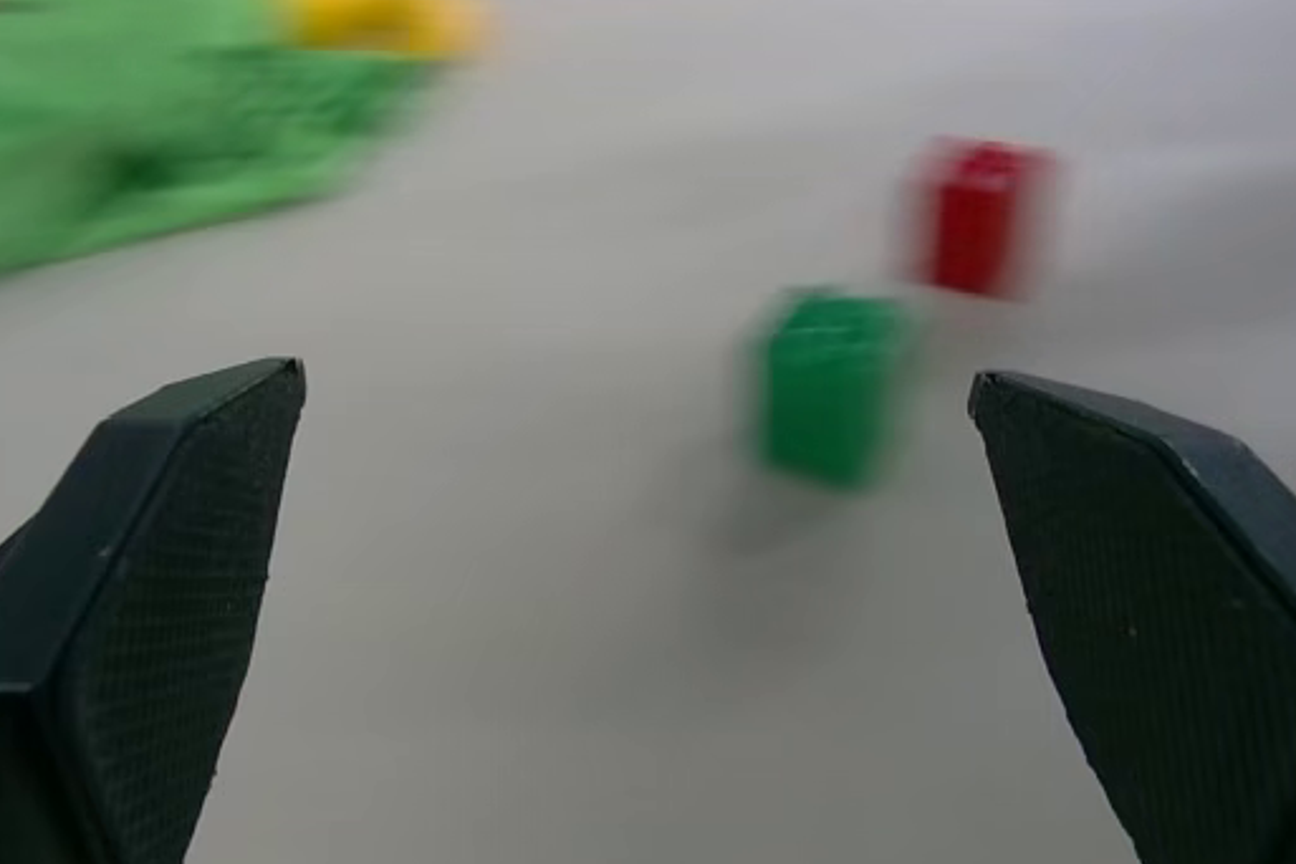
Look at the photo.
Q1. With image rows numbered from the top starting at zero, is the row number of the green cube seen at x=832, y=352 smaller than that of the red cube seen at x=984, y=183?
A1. no

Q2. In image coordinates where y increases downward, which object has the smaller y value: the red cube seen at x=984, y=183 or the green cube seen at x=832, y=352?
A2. the red cube

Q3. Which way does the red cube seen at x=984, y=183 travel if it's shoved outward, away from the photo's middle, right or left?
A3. right

